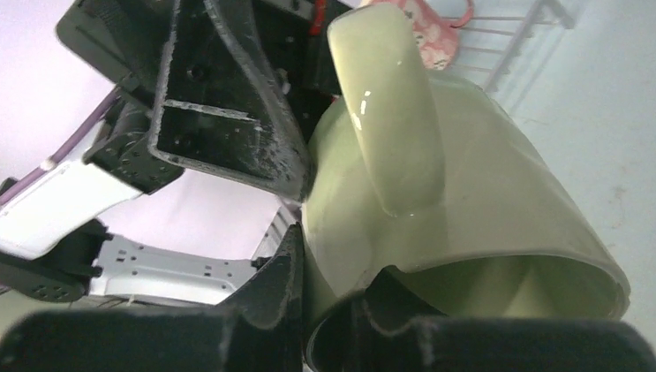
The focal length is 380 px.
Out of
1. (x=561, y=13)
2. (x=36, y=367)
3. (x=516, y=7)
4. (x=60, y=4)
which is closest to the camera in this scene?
(x=36, y=367)

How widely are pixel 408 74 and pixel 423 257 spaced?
4.1 cm

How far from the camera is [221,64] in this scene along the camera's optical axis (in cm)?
15.4

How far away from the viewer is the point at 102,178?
30.6 centimetres

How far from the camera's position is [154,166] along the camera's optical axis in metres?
0.291

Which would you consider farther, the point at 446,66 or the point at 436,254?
the point at 446,66

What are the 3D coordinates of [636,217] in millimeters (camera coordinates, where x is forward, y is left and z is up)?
(332, -274, -28)

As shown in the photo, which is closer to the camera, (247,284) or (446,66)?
(247,284)

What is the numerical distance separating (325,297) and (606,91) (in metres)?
0.437

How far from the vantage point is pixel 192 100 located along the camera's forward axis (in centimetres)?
15.9

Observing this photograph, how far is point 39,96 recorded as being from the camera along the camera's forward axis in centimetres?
61.2

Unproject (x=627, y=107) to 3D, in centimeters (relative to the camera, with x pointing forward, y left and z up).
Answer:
(37.2, -29.6, 7.8)

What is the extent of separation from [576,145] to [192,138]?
398 mm

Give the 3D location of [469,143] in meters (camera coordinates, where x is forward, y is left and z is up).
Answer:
(0.104, -0.039, 0.012)

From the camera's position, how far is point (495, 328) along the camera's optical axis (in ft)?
0.109

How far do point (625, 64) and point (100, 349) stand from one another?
0.503m

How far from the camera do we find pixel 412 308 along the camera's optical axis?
7.5 cm

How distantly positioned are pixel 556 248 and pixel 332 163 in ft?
0.205

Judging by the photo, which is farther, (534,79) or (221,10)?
(534,79)

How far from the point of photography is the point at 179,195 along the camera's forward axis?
77.5 cm

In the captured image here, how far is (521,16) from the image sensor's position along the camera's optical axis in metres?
0.521

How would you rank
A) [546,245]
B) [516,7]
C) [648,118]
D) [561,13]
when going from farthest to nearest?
[516,7] > [561,13] > [648,118] > [546,245]

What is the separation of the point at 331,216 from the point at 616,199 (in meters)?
0.365
